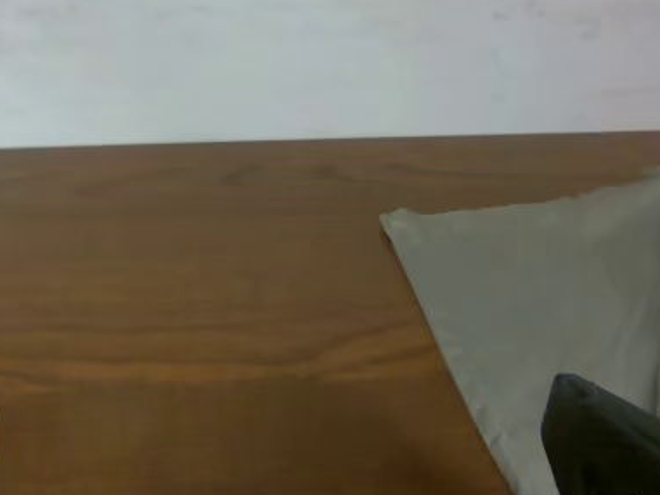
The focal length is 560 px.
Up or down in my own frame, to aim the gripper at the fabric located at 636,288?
The gripper should go down.
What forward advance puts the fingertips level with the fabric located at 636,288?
252 mm in the pointing direction.
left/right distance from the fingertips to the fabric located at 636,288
That's 249 mm right.
